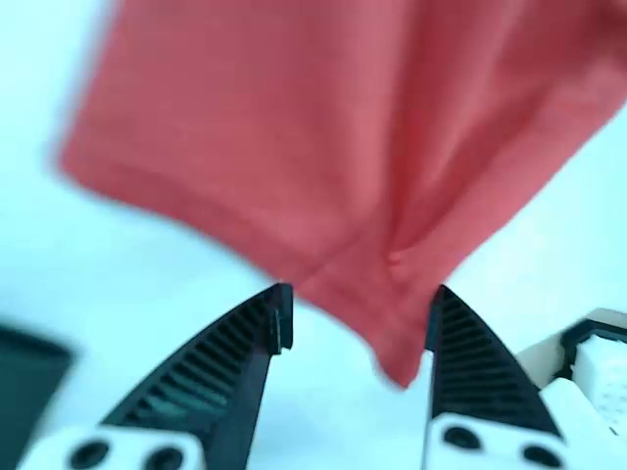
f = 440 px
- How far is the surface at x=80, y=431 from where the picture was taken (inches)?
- 3.0 inches
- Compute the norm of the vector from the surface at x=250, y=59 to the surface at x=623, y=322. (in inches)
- 8.4 inches
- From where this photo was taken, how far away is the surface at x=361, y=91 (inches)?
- 5.7 inches
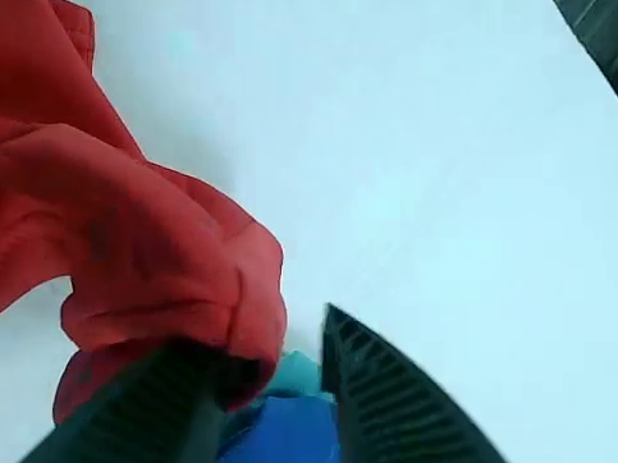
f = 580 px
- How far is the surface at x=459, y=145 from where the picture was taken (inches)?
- 12.9 inches
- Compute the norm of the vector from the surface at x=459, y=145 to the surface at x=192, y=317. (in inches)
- 9.6 inches
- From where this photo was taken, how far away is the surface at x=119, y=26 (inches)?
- 10.0 inches
